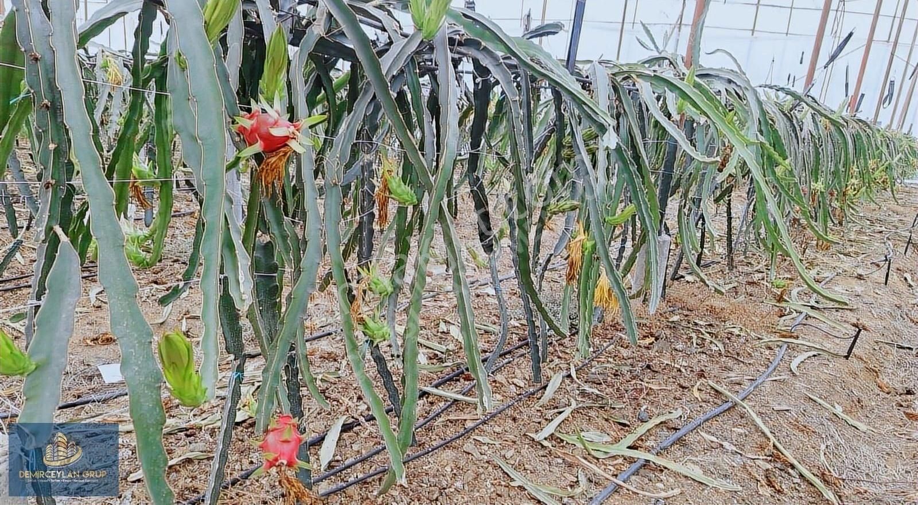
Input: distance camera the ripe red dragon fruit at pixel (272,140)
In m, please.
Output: About 1.092 m.
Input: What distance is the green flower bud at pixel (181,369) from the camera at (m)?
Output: About 0.940 m.
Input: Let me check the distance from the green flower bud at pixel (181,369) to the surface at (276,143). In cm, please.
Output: About 41.1 cm.
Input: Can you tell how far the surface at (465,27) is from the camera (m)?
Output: About 1.577 m.
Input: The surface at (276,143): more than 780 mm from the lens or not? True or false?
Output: True.
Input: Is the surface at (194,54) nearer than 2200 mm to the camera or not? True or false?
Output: True.
